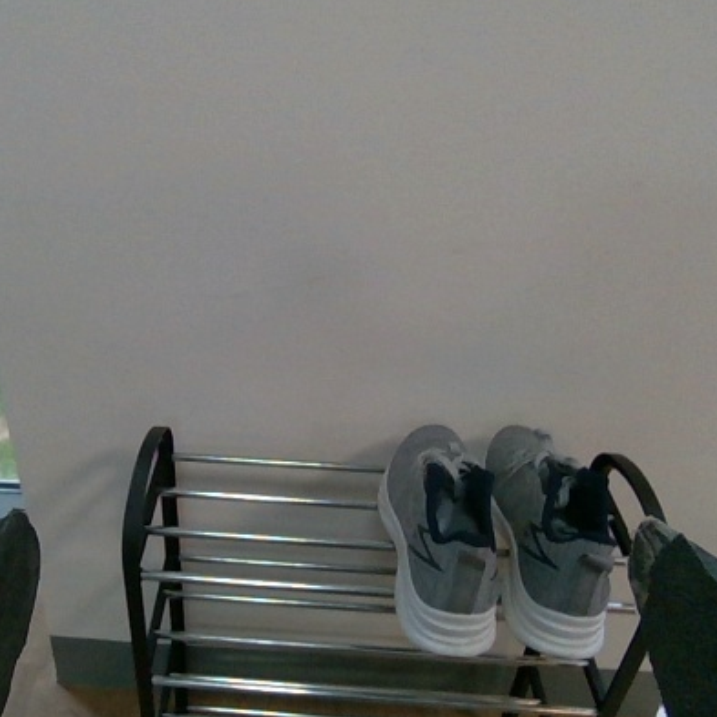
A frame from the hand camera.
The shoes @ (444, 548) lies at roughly 568 mm from the camera.
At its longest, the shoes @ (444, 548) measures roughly 207 mm.
